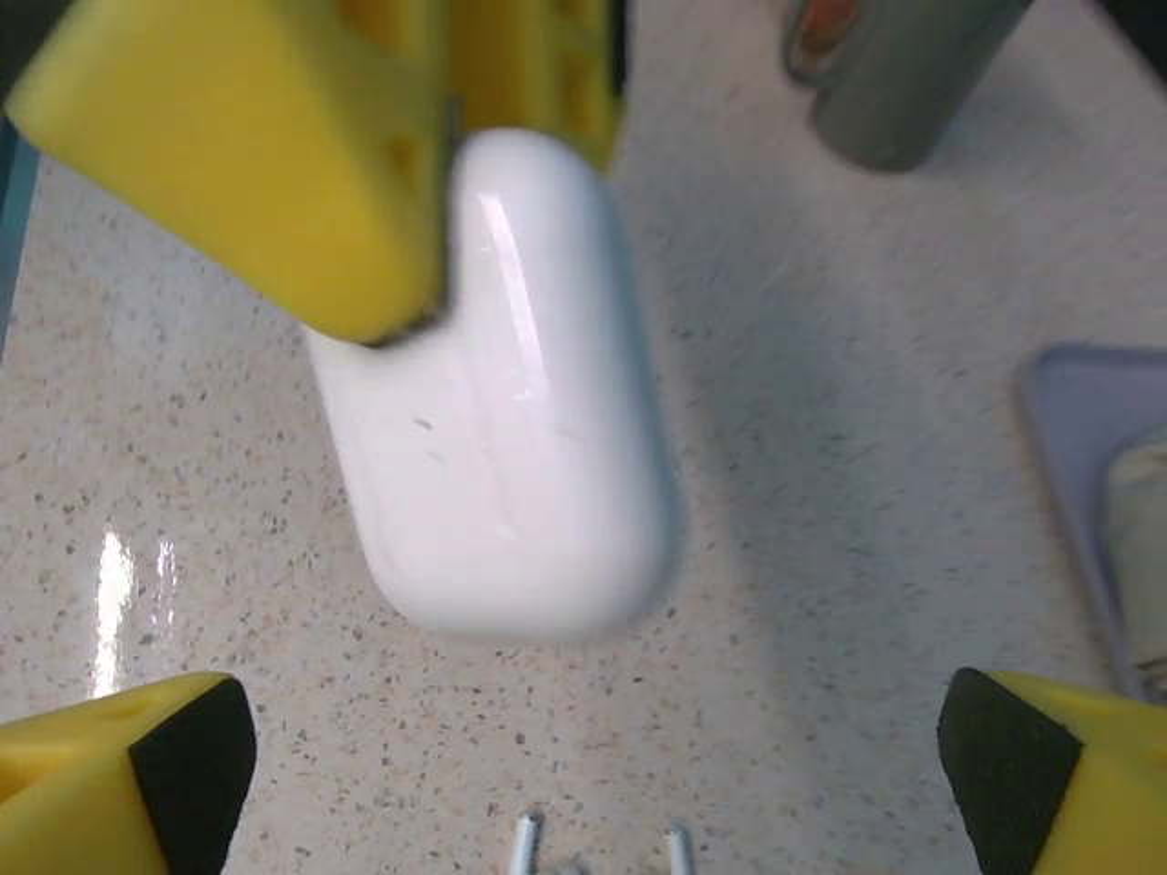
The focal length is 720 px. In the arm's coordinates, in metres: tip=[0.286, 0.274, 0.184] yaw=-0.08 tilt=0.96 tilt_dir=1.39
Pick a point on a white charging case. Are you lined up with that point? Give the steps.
White charging case: at (500, 436)
Going straight down, the gripper lands at: (519, 783)
Gap right in the picture ≈ -0.015 m
Gap up in the picture ≈ 0.022 m
Picture right, in the arm's axes = (cos(yaw), sin(yaw)) = (cos(-0.08), sin(-0.08)) = (0.997, -0.080)
Picture up, in the arm's axes = (-sin(yaw), cos(yaw)) = (0.080, 0.997)
Move = gap right × picture right + gap up × picture up = -0.015 × (0.997, -0.080) + 0.022 × (0.080, 0.997) = (-0.013, 0.023) m
Goal = tip + move = (0.286, 0.274) + (-0.013, 0.023) = (0.273, 0.297) m
Length of the move = √((-0.013)² + 0.023²) = 0.026 m
Lined up (within 0.02 m)? 0.026 ≥ 0.02, so no
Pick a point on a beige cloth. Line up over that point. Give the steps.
Beige cloth: at (1136, 478)
Going straight down, the gripper lands at: (519, 783)
Gap right in the picture ≈ 0.263 m
Gap up in the picture ≈ 0.120 m
Picture right, in the arm's axes = (cos(yaw), sin(yaw)) = (cos(-0.08), sin(-0.08)) = (0.997, -0.080)
Picture up, in the arm's axes = (-sin(yaw), cos(yaw)) = (0.080, 0.997)
Move = gap right × picture right + gap up × picture up = 0.263 × (0.997, -0.080) + 0.120 × (0.080, 0.997) = (0.272, 0.099) m
Goal = tip + move = (0.286, 0.274) + (0.272, 0.099) = (0.558, 0.373) m
Length of the move = √(0.272² + 0.099²) = 0.289 m
Lined up to begin with (within 0.02 m)? 0.289 ≥ 0.02, so no
